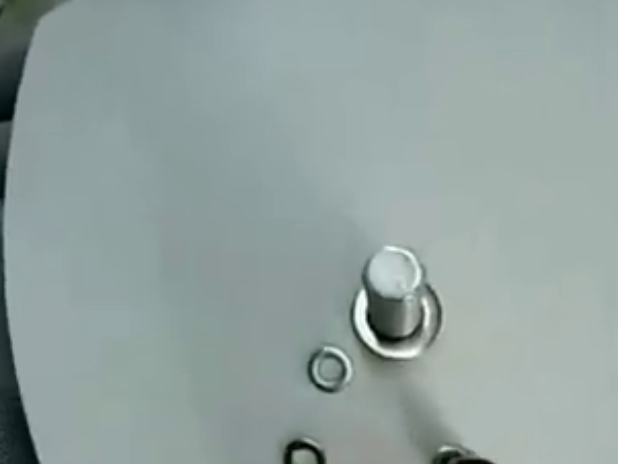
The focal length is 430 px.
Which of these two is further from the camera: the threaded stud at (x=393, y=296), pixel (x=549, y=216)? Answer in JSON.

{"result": "pixel (x=549, y=216)"}

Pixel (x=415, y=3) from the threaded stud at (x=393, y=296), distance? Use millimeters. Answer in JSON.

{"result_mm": 242}

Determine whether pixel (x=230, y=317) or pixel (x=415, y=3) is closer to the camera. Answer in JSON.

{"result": "pixel (x=230, y=317)"}

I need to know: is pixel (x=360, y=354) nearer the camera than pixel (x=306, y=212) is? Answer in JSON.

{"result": true}

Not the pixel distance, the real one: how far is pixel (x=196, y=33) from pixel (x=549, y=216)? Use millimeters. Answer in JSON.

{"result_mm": 272}

